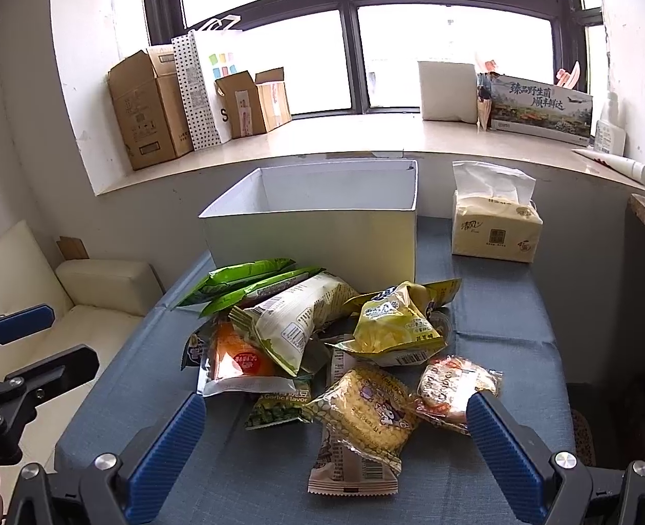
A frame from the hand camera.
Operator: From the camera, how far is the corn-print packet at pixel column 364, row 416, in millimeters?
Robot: In camera coordinates, the corn-print packet at pixel column 364, row 416 has a depth of 214 millimeters.
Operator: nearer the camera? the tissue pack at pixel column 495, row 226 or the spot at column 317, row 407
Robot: Comparing the tissue pack at pixel column 495, row 226 and the spot at column 317, row 407, the smaller distance from the camera belongs to the spot at column 317, row 407.
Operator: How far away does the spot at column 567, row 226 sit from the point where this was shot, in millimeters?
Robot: The spot at column 567, row 226 sits 471 millimeters from the camera.
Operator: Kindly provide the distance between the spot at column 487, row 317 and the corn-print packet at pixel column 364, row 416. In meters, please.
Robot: The real-world distance between the spot at column 487, row 317 and the corn-print packet at pixel column 364, row 416 is approximately 0.217 meters.
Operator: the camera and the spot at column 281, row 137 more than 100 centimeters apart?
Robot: No.
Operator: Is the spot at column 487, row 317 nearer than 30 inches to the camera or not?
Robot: Yes.
